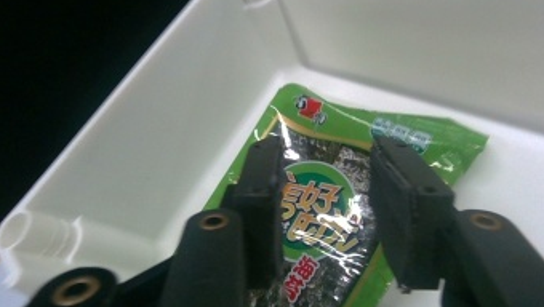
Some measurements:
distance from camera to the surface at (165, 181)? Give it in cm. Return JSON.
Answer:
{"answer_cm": 20.5}
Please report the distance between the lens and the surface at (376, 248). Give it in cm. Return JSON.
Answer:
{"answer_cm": 14.5}
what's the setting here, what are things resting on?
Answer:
inside a white plastic bin
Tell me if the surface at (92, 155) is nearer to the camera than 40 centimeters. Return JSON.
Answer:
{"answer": true}
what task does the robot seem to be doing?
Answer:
probably picking up a snack packet
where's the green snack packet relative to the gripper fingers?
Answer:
The green packet is behind and between the two black gripper fingers.
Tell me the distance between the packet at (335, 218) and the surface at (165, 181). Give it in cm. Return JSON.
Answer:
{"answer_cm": 10.2}
